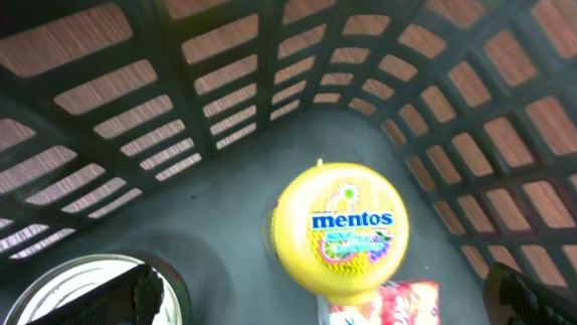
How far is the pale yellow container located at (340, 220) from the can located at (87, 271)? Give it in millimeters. About 132 mm
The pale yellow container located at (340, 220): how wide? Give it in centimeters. About 5.4 cm
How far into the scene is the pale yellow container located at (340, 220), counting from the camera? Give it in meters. About 0.127 m
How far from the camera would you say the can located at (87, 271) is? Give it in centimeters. About 16.1 cm
